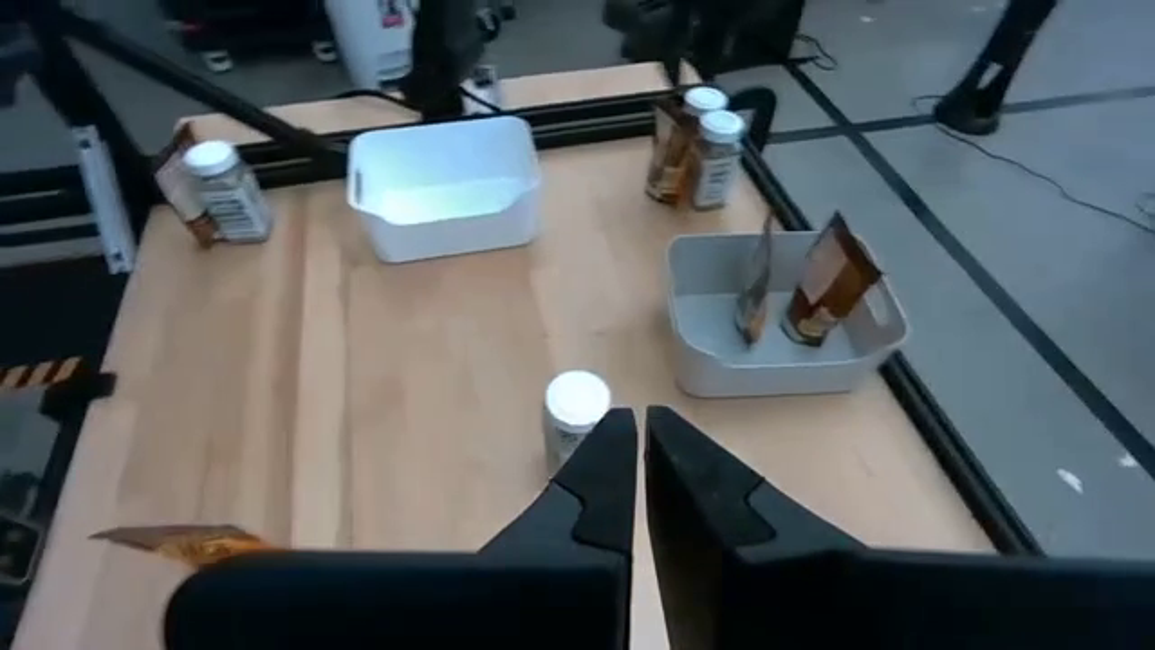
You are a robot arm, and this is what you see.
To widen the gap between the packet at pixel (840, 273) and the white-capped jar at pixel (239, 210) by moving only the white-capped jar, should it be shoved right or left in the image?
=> left
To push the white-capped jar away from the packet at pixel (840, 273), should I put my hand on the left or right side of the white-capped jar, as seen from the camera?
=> right
